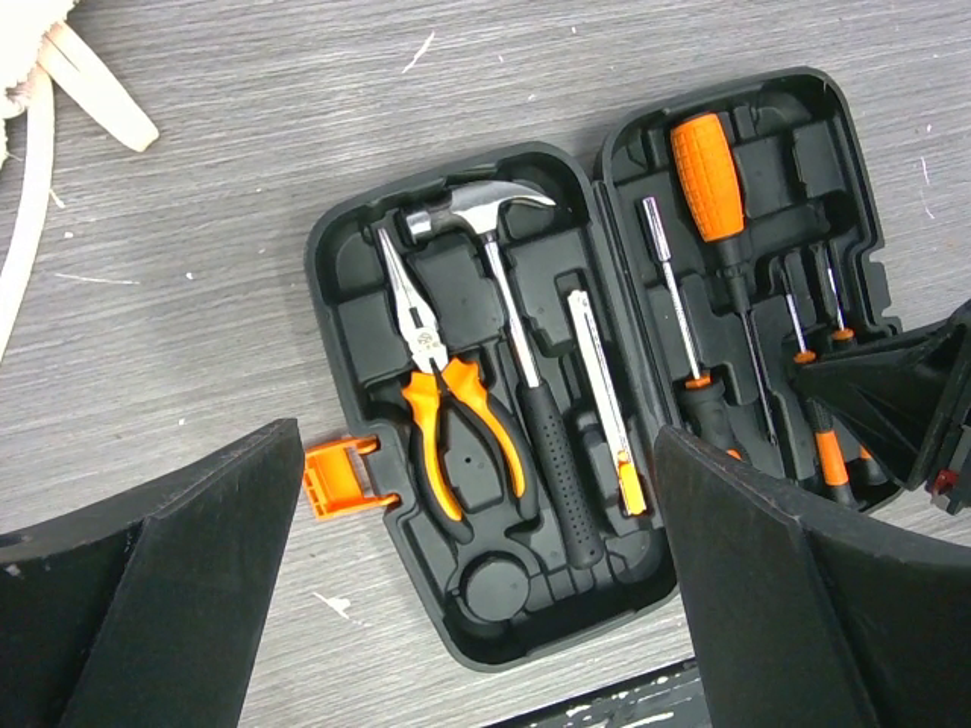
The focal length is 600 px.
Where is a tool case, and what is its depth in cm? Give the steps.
Position in the image: (504, 599)
Opposite edges: (529, 143), (667, 597)
Apparent span = √((667 − 529)² + (597 − 143)²) = 475 px
Physical span ≈ 24.9 cm
Distance = focal length × physical span ÷ apparent span = 600 × 24.9 ÷ 475 = 31.5 cm
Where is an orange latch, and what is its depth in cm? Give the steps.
Position in the image: (331, 484)
Opposite edges: (340, 440), (354, 510)
Apparent span = √((354 − 340)² + (510 − 440)²) = 71 px
Physical span ≈ 3.7 cm
Distance = focal length × physical span ÷ apparent span = 600 × 3.7 ÷ 71 = 31.3 cm
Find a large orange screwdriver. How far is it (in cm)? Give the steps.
Position in the image: (703, 155)
Opposite edges: (693, 119), (776, 432)
Apparent span = √((776 − 693)² + (432 − 119)²) = 324 px
Physical span ≈ 17.7 cm
Distance = focal length × physical span ÷ apparent span = 600 × 17.7 ÷ 324 = 32.8 cm
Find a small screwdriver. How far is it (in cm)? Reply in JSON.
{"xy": [703, 395], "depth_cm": 31.4}
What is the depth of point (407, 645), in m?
0.332
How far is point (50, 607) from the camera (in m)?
0.063
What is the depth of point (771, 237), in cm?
33.5
